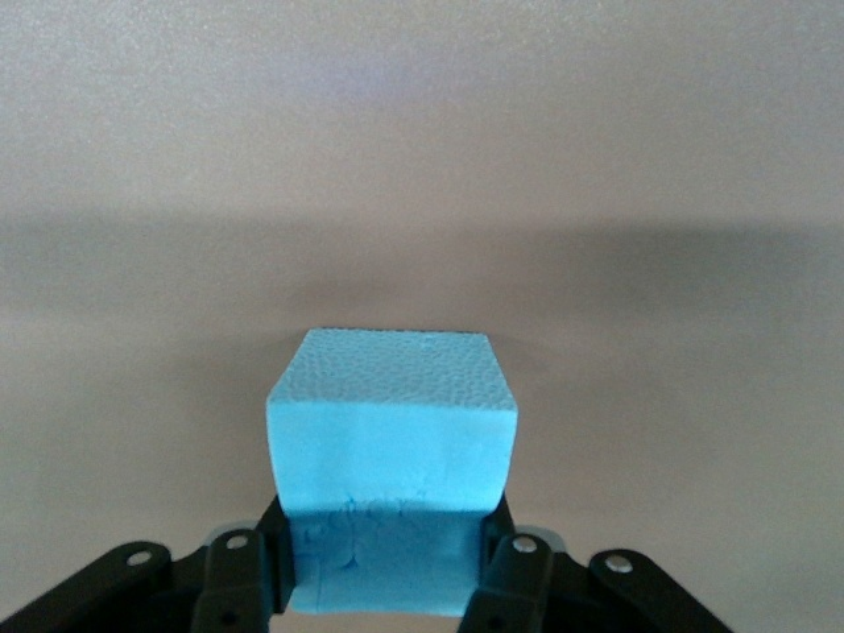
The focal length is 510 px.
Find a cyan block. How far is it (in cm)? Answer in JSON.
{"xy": [391, 425], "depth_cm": 11.9}
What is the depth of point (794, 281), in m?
0.172
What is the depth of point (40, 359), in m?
0.171
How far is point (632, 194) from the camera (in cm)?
15.9
